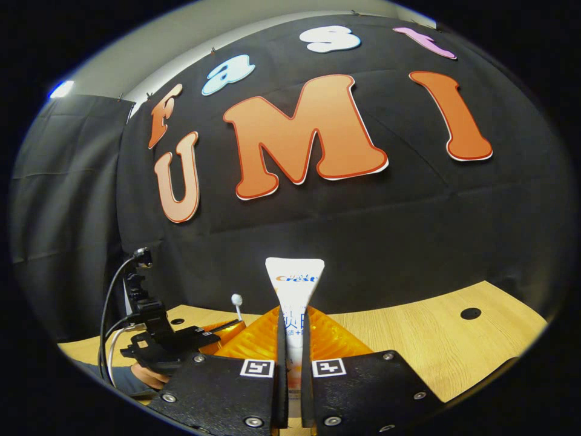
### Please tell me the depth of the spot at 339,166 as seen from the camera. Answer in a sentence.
I'd say 38.0cm.

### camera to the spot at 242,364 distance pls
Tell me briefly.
Somewhere near 5.9cm.

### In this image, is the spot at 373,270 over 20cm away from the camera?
yep

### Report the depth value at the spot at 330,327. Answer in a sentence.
The spot at 330,327 sits about 10.5cm away.

